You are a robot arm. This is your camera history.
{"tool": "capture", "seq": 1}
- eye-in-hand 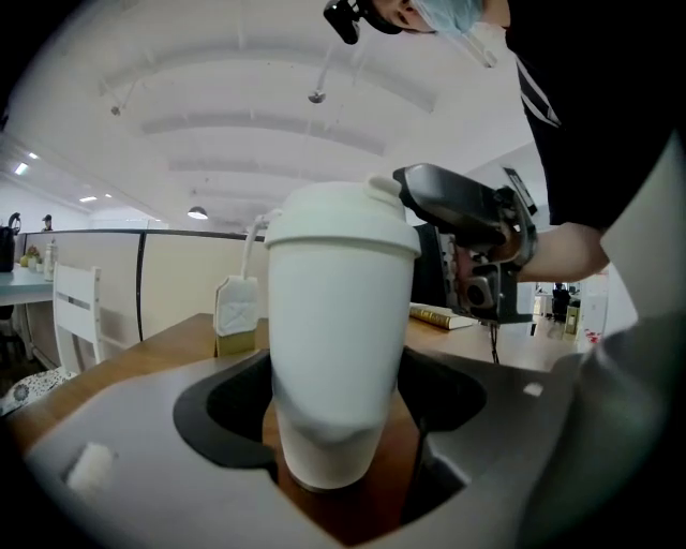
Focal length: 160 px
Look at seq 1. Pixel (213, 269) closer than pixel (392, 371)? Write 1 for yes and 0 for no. 0
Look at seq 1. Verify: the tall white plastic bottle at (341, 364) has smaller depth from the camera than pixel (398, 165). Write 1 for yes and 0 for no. 1
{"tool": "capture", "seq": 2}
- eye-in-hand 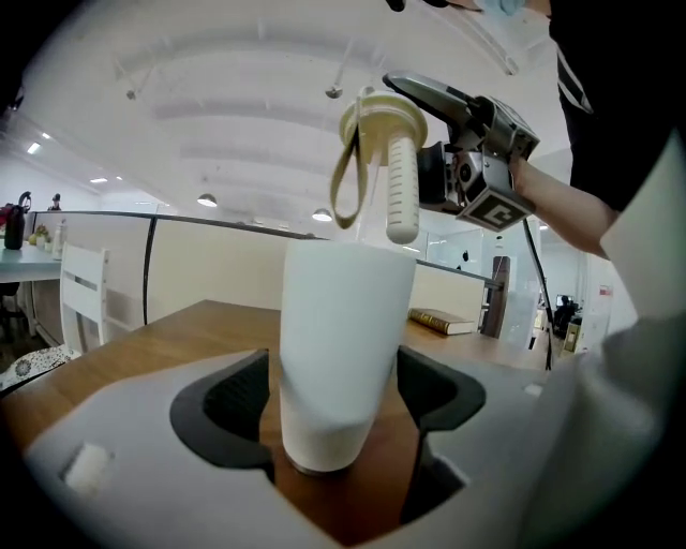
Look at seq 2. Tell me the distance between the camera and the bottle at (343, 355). approximately 0.2 ft
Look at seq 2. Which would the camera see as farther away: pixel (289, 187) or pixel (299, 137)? pixel (289, 187)
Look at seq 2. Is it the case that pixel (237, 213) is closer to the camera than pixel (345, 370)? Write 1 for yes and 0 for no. 0
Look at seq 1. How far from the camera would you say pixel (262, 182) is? approximately 12.5 ft
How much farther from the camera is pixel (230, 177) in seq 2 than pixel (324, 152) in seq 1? 2.1 ft
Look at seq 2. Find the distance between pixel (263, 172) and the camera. approximately 12.3 ft
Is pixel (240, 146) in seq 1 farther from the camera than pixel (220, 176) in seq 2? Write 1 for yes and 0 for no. 0
